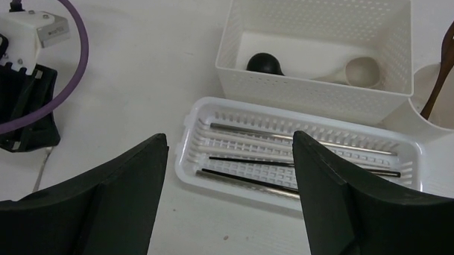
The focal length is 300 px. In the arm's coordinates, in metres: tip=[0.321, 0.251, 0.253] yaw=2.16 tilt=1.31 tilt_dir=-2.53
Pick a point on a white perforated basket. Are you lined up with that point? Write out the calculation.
White perforated basket: at (186, 154)
Where the gripper would land if it went straight down: (251, 192)
Gap right in the picture ≈ -0.075 m
Gap up in the picture ≈ 0.043 m
Picture right, in the arm's axes = (cos(yaw), sin(yaw)) = (cos(2.16), sin(2.16)) = (-0.556, 0.831)
Picture up, in the arm's axes = (-sin(yaw), cos(yaw)) = (-0.831, -0.556)
Move = gap right × picture right + gap up × picture up = -0.075 × (-0.556, 0.831) + 0.043 × (-0.831, -0.556) = (0.006, -0.086) m
Target = tip + move = (0.321, 0.251) + (0.006, -0.086) = (0.327, 0.165) m
Length of the move = √(0.006² + (-0.086)²) = 0.086 m
Lined up (within 0.02 m)? 0.086 ≥ 0.02, so no
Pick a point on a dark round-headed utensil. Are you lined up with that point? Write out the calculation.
Dark round-headed utensil: at (264, 62)
Where the gripper would land if it went straight down: (251, 192)
Gap right in the picture ≈ 0.023 m
Gap up in the picture ≈ 0.160 m
Picture right, in the arm's axes = (cos(yaw), sin(yaw)) = (cos(2.16), sin(2.16)) = (-0.556, 0.831)
Picture up, in the arm's axes = (-sin(yaw), cos(yaw)) = (-0.831, -0.556)
Move = gap right × picture right + gap up × picture up = 0.023 × (-0.556, 0.831) + 0.160 × (-0.831, -0.556) = (-0.146, -0.070) m
Target = tip + move = (0.321, 0.251) + (-0.146, -0.070) = (0.175, 0.181) m
Length of the move = √((-0.146)² + (-0.070)²) = 0.162 m
Lined up (within 0.02 m)? 0.162 ≥ 0.02, so no
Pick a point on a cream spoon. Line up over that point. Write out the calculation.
Cream spoon: at (360, 73)
Where the gripper would land if it went straight down: (251, 192)
Gap right in the picture ≈ 0.143 m
Gap up in the picture ≈ 0.144 m
Picture right, in the arm's axes = (cos(yaw), sin(yaw)) = (cos(2.16), sin(2.16)) = (-0.556, 0.831)
Picture up, in the arm's axes = (-sin(yaw), cos(yaw)) = (-0.831, -0.556)
Move = gap right × picture right + gap up × picture up = 0.143 × (-0.556, 0.831) + 0.144 × (-0.831, -0.556) = (-0.199, 0.039) m
Target = tip + move = (0.321, 0.251) + (-0.199, 0.039) = (0.122, 0.290) m
Length of the move = √((-0.199)² + 0.039²) = 0.203 m
Lined up before moving (within 0.02 m)? 0.203 ≥ 0.02, so no
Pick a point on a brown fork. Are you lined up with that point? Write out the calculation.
Brown fork: at (447, 50)
Where the gripper would land if it went straight down: (251, 192)
Gap right in the picture ≈ 0.210 m
Gap up in the picture ≈ 0.125 m
Picture right, in the arm's axes = (cos(yaw), sin(yaw)) = (cos(2.16), sin(2.16)) = (-0.556, 0.831)
Picture up, in the arm's axes = (-sin(yaw), cos(yaw)) = (-0.831, -0.556)
Move = gap right × picture right + gap up × picture up = 0.210 × (-0.556, 0.831) + 0.125 × (-0.831, -0.556) = (-0.221, 0.105) m
Target = tip + move = (0.321, 0.251) + (-0.221, 0.105) = (0.100, 0.356) m
Length of the move = √((-0.221)² + 0.105²) = 0.245 m
Lined up (within 0.02 m)? 0.245 ≥ 0.02, so no
